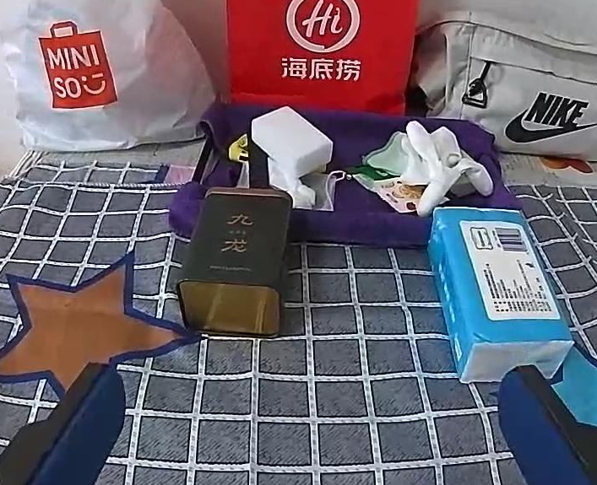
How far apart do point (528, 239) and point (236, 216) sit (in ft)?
0.846

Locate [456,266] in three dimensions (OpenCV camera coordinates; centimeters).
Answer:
(12.8, 2.0, 40.8)

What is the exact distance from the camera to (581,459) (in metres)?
0.075

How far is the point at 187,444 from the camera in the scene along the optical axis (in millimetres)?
336

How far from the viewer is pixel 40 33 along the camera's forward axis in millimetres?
485

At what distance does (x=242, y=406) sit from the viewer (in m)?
0.364

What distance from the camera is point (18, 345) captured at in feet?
1.270

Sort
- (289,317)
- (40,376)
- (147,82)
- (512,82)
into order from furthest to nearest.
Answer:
1. (512,82)
2. (147,82)
3. (289,317)
4. (40,376)

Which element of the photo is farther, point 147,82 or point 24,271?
point 147,82

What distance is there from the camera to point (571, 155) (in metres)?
0.649

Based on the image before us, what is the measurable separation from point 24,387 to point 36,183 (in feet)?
0.905

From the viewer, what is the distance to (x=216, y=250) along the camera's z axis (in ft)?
1.312

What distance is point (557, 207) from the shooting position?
0.566 m

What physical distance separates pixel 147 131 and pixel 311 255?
257mm

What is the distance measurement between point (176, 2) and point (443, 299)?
52.9cm

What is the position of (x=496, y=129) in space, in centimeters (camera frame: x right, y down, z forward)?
(25.8, -14.7, 63.1)

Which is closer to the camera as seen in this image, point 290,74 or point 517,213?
point 517,213
